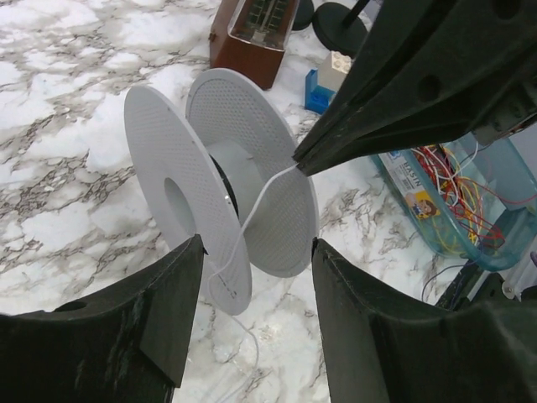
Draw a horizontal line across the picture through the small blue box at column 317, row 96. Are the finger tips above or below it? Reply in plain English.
In the picture, the finger tips are below the small blue box at column 317, row 96.
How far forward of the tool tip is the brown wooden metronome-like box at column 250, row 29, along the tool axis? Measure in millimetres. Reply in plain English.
Counting only the direction the gripper points, the brown wooden metronome-like box at column 250, row 29 is ahead of the jaw tips by 345 mm.
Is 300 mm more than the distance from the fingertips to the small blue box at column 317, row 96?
no
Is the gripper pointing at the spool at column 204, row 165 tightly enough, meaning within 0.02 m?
no
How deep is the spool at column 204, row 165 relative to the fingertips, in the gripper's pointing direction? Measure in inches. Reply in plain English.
For the fingertips to be even with the spool at column 204, row 165, the arm must advance 2.4 in.
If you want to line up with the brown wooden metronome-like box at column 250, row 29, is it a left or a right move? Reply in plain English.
With respect to the fingers, the brown wooden metronome-like box at column 250, row 29 is located on the left.
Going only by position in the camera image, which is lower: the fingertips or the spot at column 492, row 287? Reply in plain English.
In the camera image, the spot at column 492, row 287 appears lower than the fingertips.
